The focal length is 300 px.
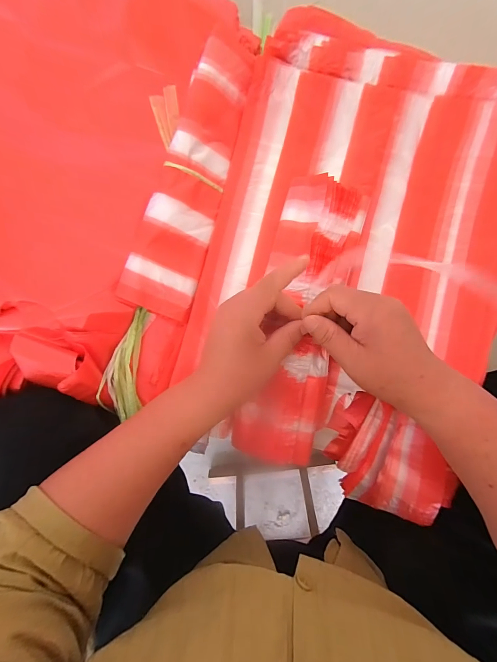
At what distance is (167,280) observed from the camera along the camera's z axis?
13.70 inches

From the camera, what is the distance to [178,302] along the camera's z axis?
350 mm

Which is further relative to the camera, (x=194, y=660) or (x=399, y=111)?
(x=399, y=111)

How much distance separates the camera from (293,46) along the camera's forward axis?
1.046 feet

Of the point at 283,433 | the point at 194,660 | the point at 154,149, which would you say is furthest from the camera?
the point at 154,149

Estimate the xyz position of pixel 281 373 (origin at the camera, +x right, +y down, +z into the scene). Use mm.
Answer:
(34, 44, 315)

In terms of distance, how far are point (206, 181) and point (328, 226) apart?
15.0cm

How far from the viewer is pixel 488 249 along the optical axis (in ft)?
1.082

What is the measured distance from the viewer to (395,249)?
0.343 metres

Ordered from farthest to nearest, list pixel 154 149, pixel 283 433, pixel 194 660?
pixel 154 149
pixel 283 433
pixel 194 660

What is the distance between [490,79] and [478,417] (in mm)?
339

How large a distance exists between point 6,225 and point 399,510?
550 mm

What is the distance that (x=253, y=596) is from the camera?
24.9 cm

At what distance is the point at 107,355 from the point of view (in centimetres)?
36.8

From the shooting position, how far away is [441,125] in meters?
0.329

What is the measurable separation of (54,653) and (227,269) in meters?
0.344

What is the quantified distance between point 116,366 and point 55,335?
0.267ft

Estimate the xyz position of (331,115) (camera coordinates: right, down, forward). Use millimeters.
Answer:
(92, -239, 337)

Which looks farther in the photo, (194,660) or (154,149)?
(154,149)

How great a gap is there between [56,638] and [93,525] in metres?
0.068

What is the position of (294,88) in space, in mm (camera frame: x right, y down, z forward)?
(51, -268, 337)

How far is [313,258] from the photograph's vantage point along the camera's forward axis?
309mm

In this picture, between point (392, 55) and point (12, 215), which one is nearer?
point (392, 55)
